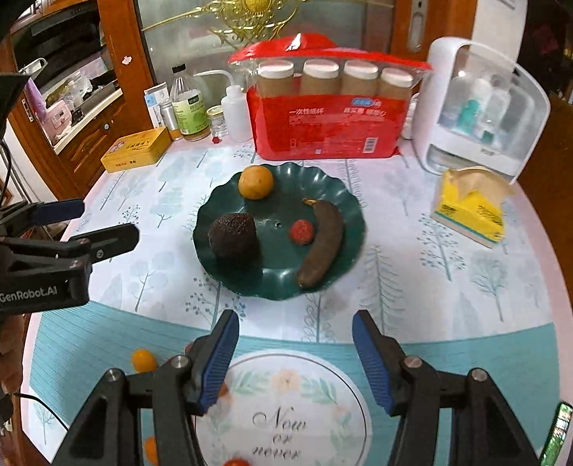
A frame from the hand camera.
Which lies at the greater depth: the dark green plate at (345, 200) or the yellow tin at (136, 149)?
yellow tin
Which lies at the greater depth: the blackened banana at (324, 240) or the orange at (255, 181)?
orange
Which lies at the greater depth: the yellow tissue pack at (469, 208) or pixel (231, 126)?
pixel (231, 126)
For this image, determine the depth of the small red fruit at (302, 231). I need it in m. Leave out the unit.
0.311
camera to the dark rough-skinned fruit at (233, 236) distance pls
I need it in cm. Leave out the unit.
28.4
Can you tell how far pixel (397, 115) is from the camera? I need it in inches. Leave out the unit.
13.9
